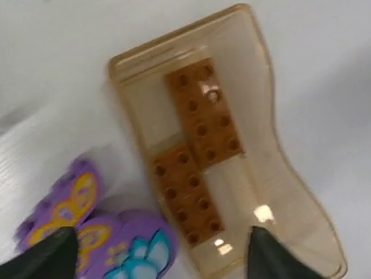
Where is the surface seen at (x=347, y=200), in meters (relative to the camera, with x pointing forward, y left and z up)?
(0.316, -0.119, -0.045)

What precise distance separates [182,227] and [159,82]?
9.1 centimetres

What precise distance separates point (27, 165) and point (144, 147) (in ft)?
0.231

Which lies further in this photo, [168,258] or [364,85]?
[364,85]

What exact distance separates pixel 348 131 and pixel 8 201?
0.236 metres

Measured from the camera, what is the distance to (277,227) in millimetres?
297

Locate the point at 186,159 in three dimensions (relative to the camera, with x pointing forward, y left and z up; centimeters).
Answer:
(26.4, -0.1, -1.2)

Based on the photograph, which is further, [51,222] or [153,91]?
[153,91]

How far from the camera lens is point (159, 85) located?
0.272 meters

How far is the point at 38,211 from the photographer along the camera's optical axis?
0.230 meters

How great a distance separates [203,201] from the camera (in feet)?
0.881

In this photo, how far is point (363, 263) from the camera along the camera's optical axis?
321 mm

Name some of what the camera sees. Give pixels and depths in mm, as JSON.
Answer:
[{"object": "amber bin", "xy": [296, 209], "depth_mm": 267}]

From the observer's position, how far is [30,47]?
0.827 feet

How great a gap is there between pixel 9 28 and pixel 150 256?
15.4 centimetres

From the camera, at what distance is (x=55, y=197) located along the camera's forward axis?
0.750ft

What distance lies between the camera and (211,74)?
10.62 inches

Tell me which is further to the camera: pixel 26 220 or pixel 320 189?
pixel 320 189
